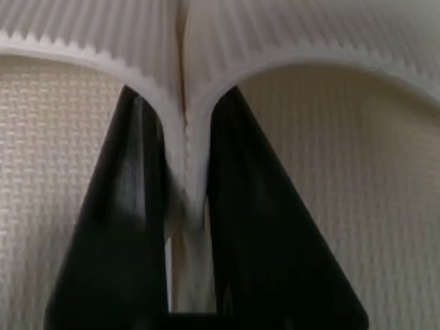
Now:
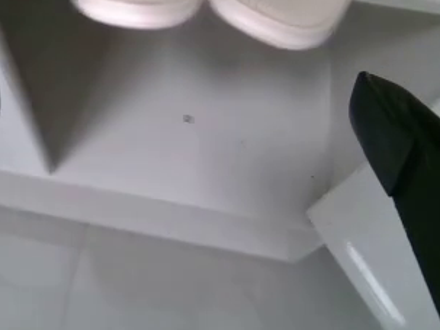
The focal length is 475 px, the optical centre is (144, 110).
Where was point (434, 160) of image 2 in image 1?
on the gripper
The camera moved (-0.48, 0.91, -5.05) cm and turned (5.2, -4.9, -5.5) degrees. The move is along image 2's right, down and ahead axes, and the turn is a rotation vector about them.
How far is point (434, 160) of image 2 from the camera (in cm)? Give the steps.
In image 1: it moves with the camera, so can't triangulate
Depth by eye ≈ 9.0 cm
